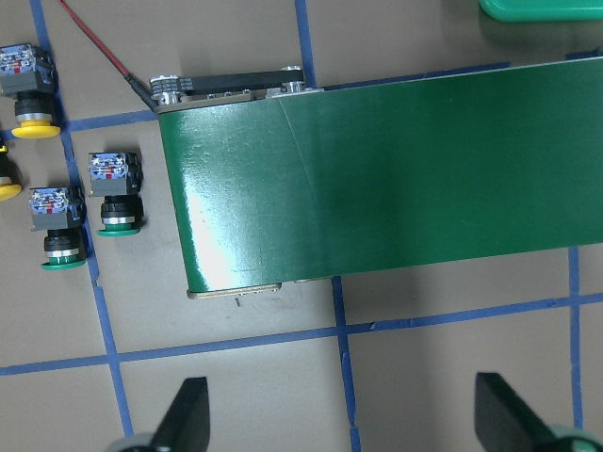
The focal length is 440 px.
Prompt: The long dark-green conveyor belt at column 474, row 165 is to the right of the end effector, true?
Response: yes

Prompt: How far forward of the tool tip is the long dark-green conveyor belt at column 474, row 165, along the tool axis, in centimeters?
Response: Approx. 20 centimeters.

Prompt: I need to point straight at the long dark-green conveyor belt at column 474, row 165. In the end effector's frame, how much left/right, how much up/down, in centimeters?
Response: 12 centimeters to the right and 9 centimeters up.

